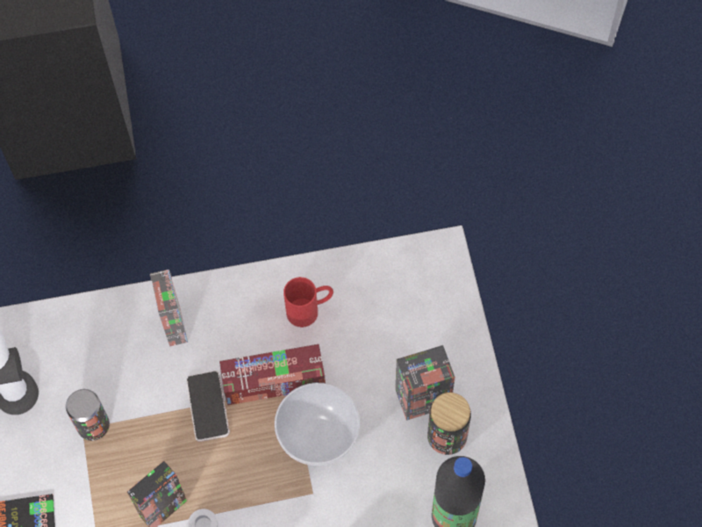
Where along the depth axis is the phone near (207, 406), counting from the camera in feet? A rough figure will do. It's about 9ft away.
Does the box near (270, 373) sit beyond the 22ft mark from the camera? no
So which is further, the point at (278, 374) or the point at (183, 263)? The farther one is the point at (183, 263).
Distance from camera: which is greater, the can near (87, 415) or the point at (698, 371)? The point at (698, 371), it's more distant.
please estimate depth for the bowl near (317, 424)
(Unit: feet) A rough figure will do. Looks like 9ft.
Identify the one closer to the camera: the point at (447, 438) or the point at (186, 87). The point at (447, 438) is the nearer one.
Give the depth of the point at (282, 438) relative to the camera. (Unit: feet) A rough figure will do. 9ft, roughly.
